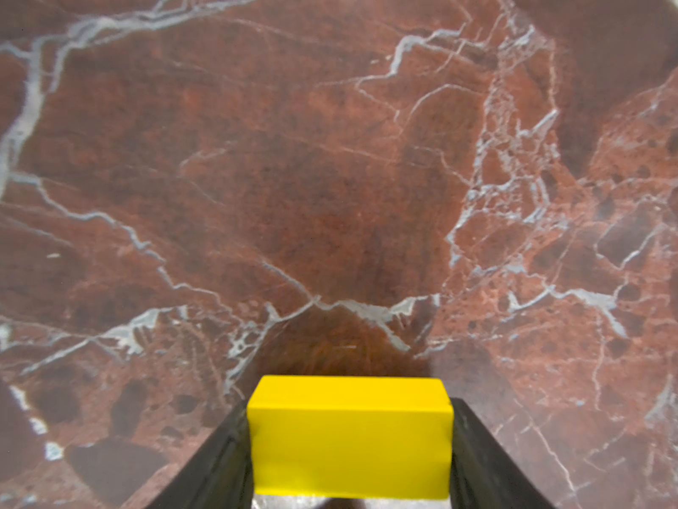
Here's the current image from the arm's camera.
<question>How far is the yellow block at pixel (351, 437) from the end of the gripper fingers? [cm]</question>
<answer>approx. 1.2 cm</answer>
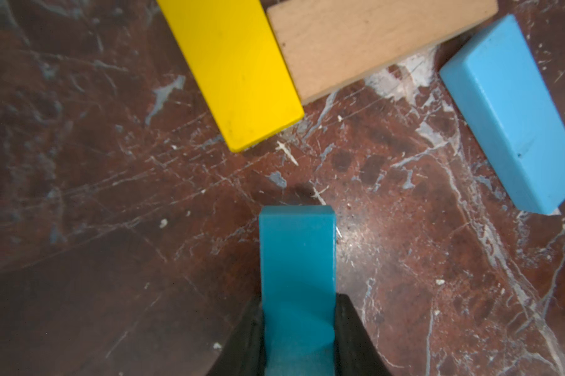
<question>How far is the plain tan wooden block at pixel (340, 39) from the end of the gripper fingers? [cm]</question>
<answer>approx. 10.3 cm</answer>
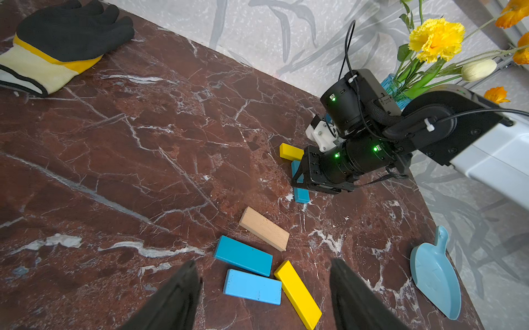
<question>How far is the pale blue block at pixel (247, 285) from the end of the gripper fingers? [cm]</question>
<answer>approx. 20.6 cm</answer>
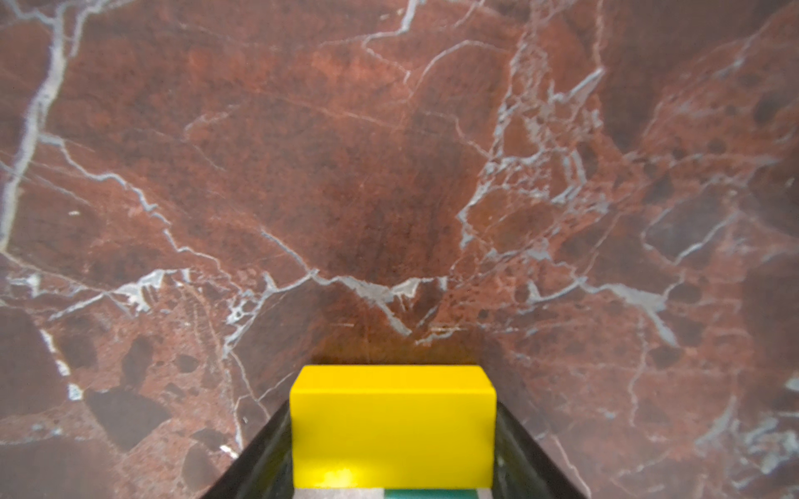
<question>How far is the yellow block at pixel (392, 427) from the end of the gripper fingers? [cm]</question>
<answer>approx. 1.3 cm</answer>
